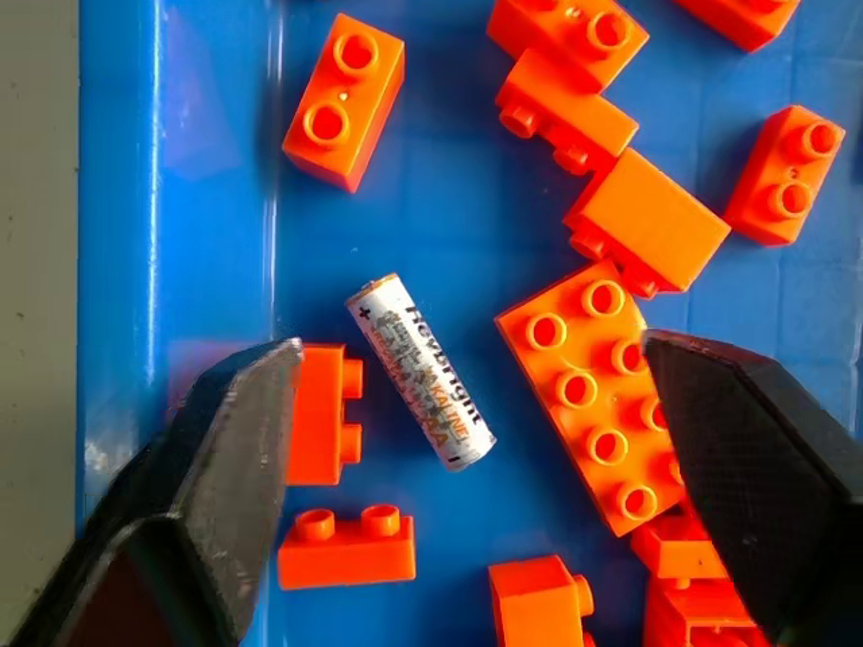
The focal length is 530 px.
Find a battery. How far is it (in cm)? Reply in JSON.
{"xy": [384, 310], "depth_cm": 12.1}
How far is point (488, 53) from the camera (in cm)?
13.3
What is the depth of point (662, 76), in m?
0.138
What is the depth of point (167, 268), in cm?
7.9
